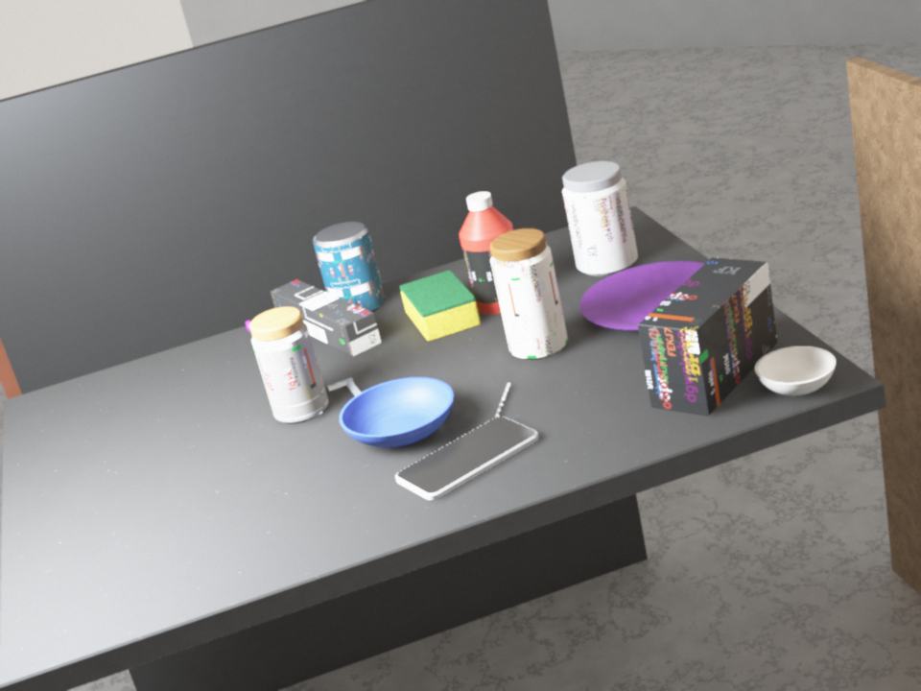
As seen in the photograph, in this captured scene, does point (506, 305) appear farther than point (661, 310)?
Yes

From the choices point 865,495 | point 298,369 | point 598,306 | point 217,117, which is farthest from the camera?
point 865,495

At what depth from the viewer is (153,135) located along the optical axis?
207.8 cm

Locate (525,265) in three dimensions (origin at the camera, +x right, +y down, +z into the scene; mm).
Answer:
(73, -90, 1605)

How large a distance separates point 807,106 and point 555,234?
292.5cm

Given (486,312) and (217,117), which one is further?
(217,117)

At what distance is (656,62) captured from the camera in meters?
5.478

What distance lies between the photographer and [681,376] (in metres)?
1.463

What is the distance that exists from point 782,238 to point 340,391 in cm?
232.5

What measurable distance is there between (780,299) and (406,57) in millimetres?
1598

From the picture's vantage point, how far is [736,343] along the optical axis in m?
1.498

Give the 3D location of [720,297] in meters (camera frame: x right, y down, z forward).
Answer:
(0.270, -0.049, 1.481)

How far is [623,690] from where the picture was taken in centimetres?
230.8

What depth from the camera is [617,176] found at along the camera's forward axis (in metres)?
1.793

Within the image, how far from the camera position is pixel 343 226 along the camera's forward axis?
187.9 centimetres

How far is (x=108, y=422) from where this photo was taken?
175.0 centimetres

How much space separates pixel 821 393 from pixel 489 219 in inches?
19.44

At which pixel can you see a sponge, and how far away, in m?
(439, 305), 1.764 m
